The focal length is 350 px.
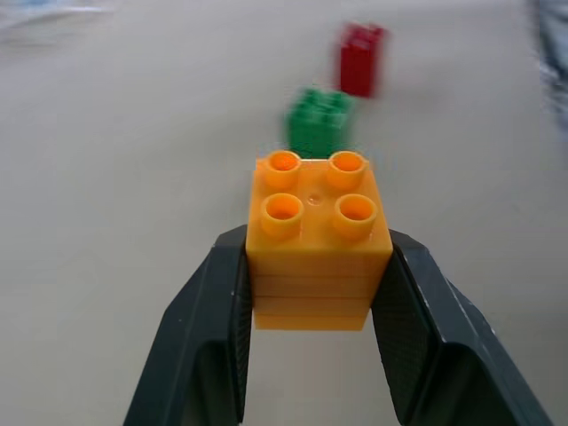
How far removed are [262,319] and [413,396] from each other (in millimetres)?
42

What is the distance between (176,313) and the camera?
6.4 cm

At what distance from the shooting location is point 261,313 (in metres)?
0.093

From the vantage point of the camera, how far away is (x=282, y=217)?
0.273ft

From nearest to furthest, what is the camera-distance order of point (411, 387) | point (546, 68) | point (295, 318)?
point (411, 387) → point (295, 318) → point (546, 68)

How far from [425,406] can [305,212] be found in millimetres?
46

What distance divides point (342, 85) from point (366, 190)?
0.204 m

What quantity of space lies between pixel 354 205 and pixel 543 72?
0.949 ft

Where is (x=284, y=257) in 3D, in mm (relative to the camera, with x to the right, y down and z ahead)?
(0, 10, 78)

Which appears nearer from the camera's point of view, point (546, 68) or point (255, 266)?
point (255, 266)

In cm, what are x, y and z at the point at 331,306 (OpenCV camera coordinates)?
(1.2, 2.4, 9.0)

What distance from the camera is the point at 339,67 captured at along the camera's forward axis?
0.855 feet

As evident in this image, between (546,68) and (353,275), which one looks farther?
(546,68)

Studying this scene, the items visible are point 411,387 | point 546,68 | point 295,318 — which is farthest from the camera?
point 546,68

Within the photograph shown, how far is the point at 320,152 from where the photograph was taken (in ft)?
0.662

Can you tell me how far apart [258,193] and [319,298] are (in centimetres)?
3.1

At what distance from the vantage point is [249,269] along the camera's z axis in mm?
81

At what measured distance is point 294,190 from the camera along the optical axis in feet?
0.289

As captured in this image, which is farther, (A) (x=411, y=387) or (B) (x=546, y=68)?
(B) (x=546, y=68)

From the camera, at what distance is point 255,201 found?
87 millimetres

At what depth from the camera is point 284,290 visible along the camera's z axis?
8.6 centimetres

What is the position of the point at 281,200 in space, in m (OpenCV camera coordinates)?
(0.000, -0.003, 0.081)
